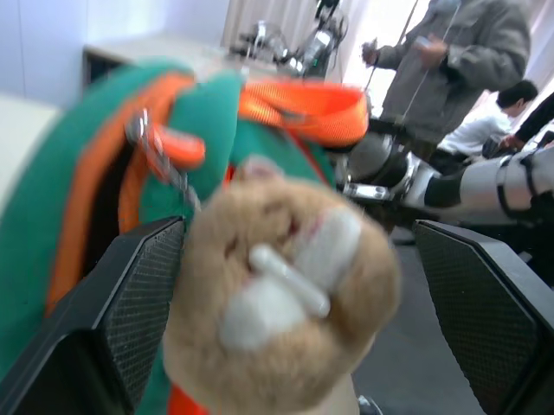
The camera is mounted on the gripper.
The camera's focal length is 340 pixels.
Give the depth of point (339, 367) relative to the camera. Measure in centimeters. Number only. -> 8.7
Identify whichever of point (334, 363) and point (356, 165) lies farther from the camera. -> point (356, 165)
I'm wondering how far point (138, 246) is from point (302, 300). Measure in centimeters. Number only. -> 4.4
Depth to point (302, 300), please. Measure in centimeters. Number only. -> 9.2
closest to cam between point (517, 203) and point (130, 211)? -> point (130, 211)
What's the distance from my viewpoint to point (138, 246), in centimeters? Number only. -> 7.4
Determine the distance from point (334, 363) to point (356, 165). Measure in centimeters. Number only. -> 26.4
